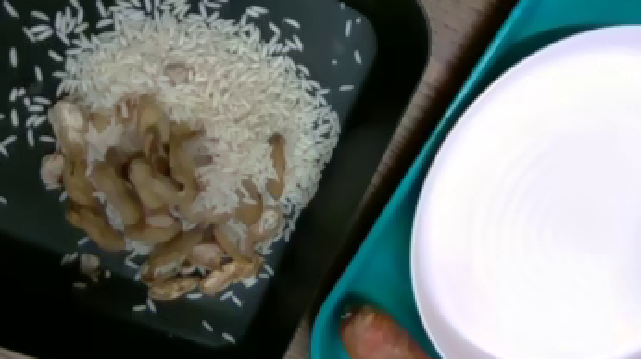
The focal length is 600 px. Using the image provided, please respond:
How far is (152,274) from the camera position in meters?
0.26

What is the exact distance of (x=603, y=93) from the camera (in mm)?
274

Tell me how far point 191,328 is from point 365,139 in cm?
11.8

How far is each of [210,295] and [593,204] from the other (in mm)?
185

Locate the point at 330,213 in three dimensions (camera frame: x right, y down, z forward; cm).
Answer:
(0.4, 1.5, 25.7)

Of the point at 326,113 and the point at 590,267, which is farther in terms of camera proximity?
the point at 590,267

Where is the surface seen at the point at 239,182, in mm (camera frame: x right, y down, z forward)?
(-33, 2, 247)

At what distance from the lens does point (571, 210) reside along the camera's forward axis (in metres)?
0.28

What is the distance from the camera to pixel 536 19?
26.8 centimetres

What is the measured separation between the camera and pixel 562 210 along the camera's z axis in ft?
0.93

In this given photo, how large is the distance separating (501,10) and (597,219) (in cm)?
10.9

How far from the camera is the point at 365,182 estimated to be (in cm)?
24.0

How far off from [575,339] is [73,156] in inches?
9.90

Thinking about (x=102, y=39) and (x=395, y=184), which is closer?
(x=102, y=39)

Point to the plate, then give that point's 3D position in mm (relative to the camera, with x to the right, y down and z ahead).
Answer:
(601, 213), at (134, 17, 287)

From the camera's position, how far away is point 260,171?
0.818ft

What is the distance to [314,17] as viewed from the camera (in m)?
0.25
